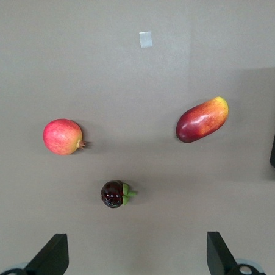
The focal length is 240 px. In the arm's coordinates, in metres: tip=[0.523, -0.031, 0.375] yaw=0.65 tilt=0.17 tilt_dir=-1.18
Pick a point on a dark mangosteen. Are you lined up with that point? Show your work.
Dark mangosteen: pixel (113, 193)
Spot straight below the gripper: (156, 133)
Error right in the picture ≈ -0.095 m
Error up in the picture ≈ -0.123 m
Picture right, in the arm's axes = (cos(yaw), sin(yaw)) = (cos(0.65), sin(0.65)) = (0.796, 0.605)
Picture up, in the arm's axes = (-sin(yaw), cos(yaw)) = (-0.605, 0.796)
Move = error right · picture right + error up · picture up = -0.095 · (0.796, 0.605) + (-0.123) · (-0.605, 0.796) = (-0.001, -0.155) m
New position = tip + move = (0.523, -0.031) + (-0.001, -0.155) = (0.522, -0.186) m
Distance to move = √((-0.001)² + (-0.155)²) = 0.155 m
Lined up (within 0.02 m)? 0.155 ≥ 0.02, so no
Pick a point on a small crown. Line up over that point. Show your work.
Small crown: pixel (63, 137)
Spot straight below the gripper: (156, 133)
Error right in the picture ≈ -0.186 m
Error up in the picture ≈ 0.010 m
Picture right, in the arm's axes = (cos(yaw), sin(yaw)) = (cos(0.65), sin(0.65)) = (0.796, 0.605)
Picture up, in the arm's axes = (-sin(yaw), cos(yaw)) = (-0.605, 0.796)
Move = error right · picture right + error up · picture up = -0.186 · (0.796, 0.605) + 0.010 · (-0.605, 0.796) = (-0.154, -0.105) m
New position = tip + move = (0.523, -0.031) + (-0.154, -0.105) = (0.369, -0.136) m
Distance to move = √((-0.154)² + (-0.105)²) = 0.186 m
Lined up to begin with (within 0.02 m)? 0.186 ≥ 0.02, so no
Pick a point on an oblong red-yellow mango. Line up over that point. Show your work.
Oblong red-yellow mango: pixel (202, 119)
Spot straight below the gripper: (156, 133)
Error right in the picture ≈ 0.093 m
Error up in the picture ≈ 0.037 m
Picture right, in the arm's axes = (cos(yaw), sin(yaw)) = (cos(0.65), sin(0.65)) = (0.796, 0.605)
Picture up, in the arm's axes = (-sin(yaw), cos(yaw)) = (-0.605, 0.796)
Move = error right · picture right + error up · picture up = 0.093 · (0.796, 0.605) + 0.037 · (-0.605, 0.796) = (0.052, 0.086) m
New position = tip + move = (0.523, -0.031) + (0.052, 0.086) = (0.575, 0.055) m
Distance to move = √(0.052² + 0.086²) = 0.100 m
Lined up to begin with (within 0.02 m)? 0.100 ≥ 0.02, so no
